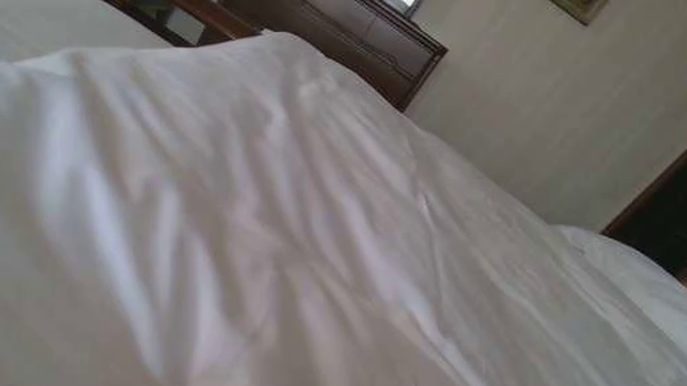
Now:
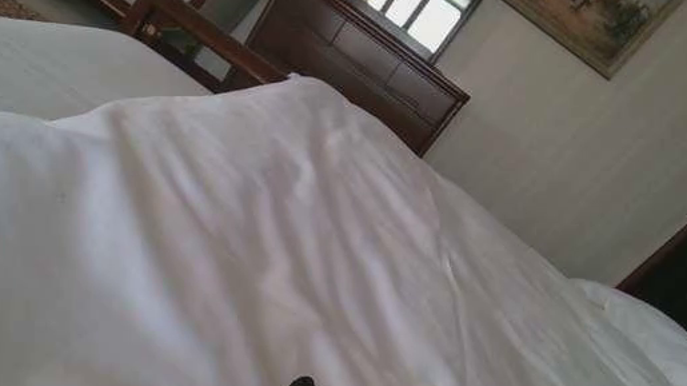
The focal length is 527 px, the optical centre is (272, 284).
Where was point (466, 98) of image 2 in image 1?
[444, 50]
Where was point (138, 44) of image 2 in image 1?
[105, 6]
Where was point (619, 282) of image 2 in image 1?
[601, 230]
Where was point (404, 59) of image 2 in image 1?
[380, 13]
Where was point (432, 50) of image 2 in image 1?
[409, 3]
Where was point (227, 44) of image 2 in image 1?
[199, 4]
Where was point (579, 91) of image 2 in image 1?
[557, 38]
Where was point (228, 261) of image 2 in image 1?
[197, 192]
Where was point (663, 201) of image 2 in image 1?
[643, 146]
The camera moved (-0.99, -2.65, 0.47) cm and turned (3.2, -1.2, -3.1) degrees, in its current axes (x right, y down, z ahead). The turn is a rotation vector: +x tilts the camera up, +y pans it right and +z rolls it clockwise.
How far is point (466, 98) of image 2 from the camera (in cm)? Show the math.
Same point in image 1: (444, 50)
Lens distortion: small
Without the rotation = (444, 50) rotated by (-3.2, 1.2, 3.1) degrees = (464, 93)
Parallax in y = 93 - 98 = -5 px, too small to triangulate
Estimated depth: about 276.3 cm
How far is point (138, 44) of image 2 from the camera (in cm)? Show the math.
Same point in image 1: (105, 6)
Lens distortion: small
Without the rotation = (105, 6) rotated by (-3.2, 1.2, 3.1) degrees = (135, 36)
Parallax in y = 36 - 44 = -8 px, too small to triangulate
Estimated depth: about 136.8 cm
